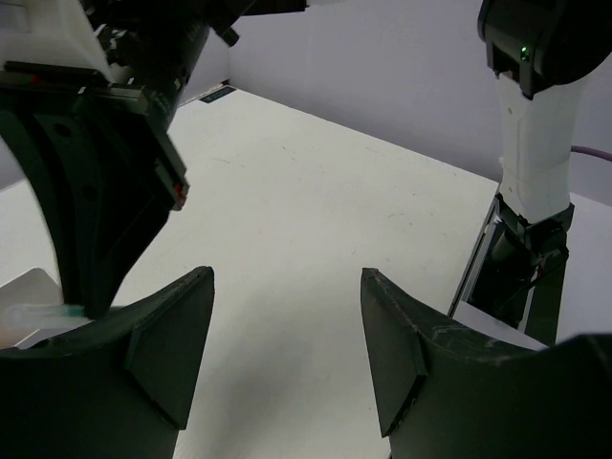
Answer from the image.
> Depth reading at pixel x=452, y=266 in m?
approx. 0.574 metres
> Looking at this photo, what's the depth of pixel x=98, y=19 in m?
approx. 0.214 metres
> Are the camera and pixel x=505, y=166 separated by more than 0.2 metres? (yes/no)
yes
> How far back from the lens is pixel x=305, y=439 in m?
approx. 0.384 metres
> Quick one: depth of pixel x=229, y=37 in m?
approx. 0.230 metres
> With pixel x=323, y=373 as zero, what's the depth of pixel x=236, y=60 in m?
approx. 0.548 metres
